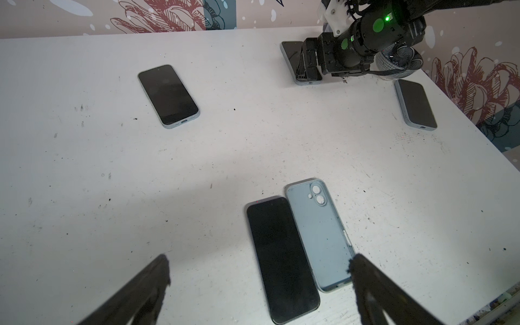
The lateral shift required before the jaws line up with the phone case at (329,251) is 11.2 centimeters to the right.
In this image, the depth of the phone case at (329,251) is roughly 28.3 centimeters.
